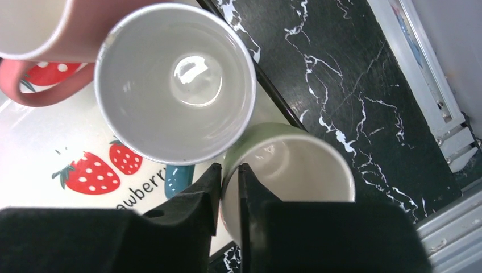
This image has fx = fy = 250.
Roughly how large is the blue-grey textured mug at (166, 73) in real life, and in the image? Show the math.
True size ≈ 8.1 cm
Edges: (121, 19), (228, 147)
Size in pixels = sqrt((228 - 121)^2 + (147 - 19)^2) = 167 px
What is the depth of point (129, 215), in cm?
3.8
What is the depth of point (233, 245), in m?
0.280
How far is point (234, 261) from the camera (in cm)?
28.7
